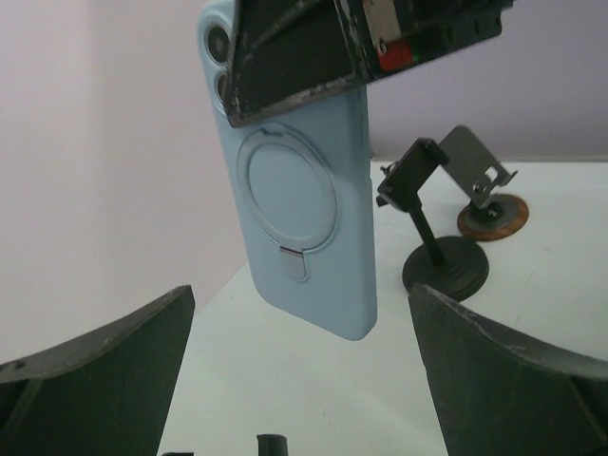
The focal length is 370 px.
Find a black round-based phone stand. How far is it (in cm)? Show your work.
Location: (459, 277)
Edge pixels: (407, 258), (487, 274)
Size in pixels = √((487 - 407)² + (274 - 258)²) = 82 px
Physical size ≈ 11.1 cm
Depth = focal length × physical size / size in pixels = 370 × 11.1 / 82 = 50.1 cm
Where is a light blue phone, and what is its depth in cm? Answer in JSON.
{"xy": [298, 165], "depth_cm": 15.3}
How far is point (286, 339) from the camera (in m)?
0.563
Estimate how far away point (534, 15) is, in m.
0.499
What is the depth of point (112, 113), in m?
0.630
